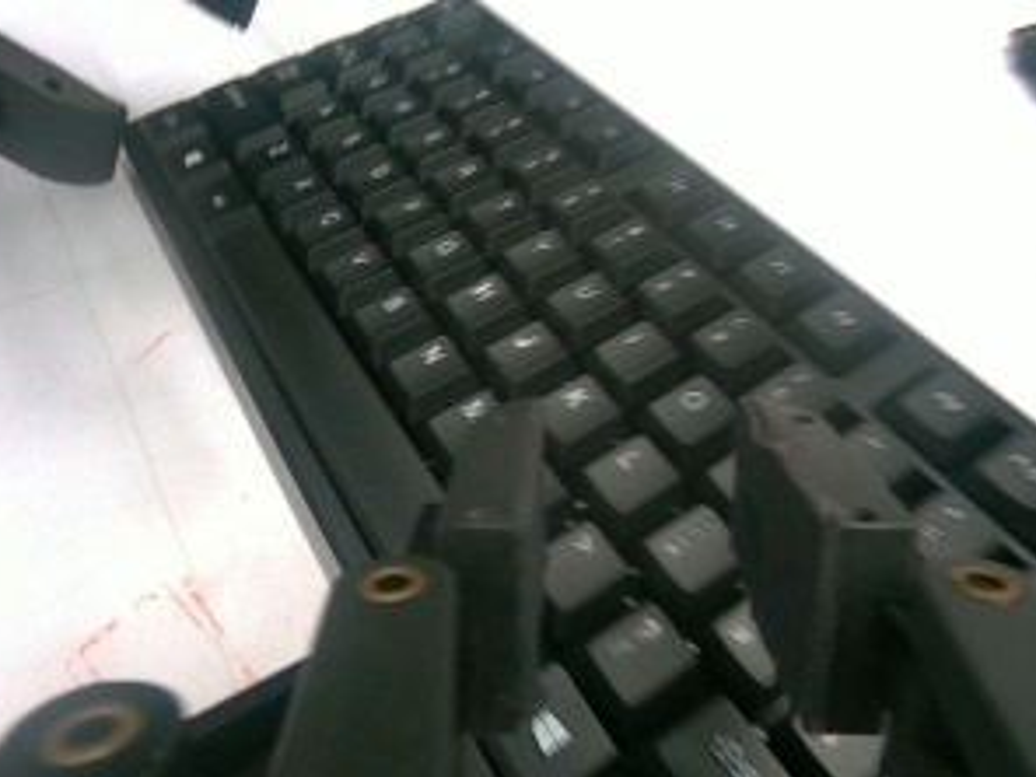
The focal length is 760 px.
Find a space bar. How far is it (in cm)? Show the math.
Location: (379, 477)
Edges: (287, 399), (353, 361)
Apparent size = sqrt((353 - 287)**2 + (399 - 361)**2) = 76 px
Physical size ~ 1.6 cm
Depth = focal length * physical size / apparent size = 760 * 1.6 / 76 = 16.0 cm
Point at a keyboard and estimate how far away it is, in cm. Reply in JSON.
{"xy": [456, 250], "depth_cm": 18.5}
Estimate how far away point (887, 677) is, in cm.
7.3
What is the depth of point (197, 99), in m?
0.239
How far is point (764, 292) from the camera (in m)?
0.170
